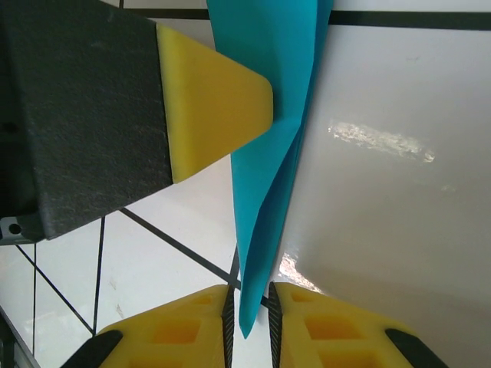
What's the hand-relative offset to the paper at pixel <295, 69> in centimeters? A rough figure will do. Move 1 cm to the right, 6 cm up and 3 cm forward.
